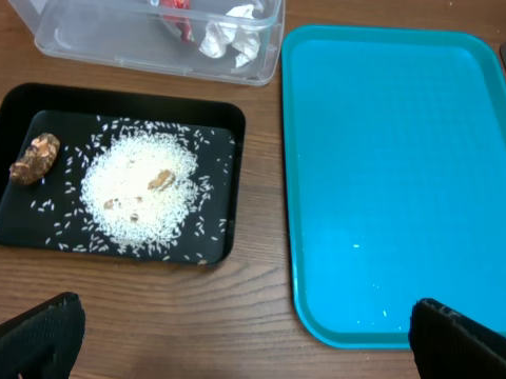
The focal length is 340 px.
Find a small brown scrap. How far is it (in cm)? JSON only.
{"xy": [31, 167], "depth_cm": 35.8}
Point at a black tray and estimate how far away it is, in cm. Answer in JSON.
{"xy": [38, 104], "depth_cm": 40.1}
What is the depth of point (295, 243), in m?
0.363
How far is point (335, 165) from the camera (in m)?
0.410
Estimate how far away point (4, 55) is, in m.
0.442
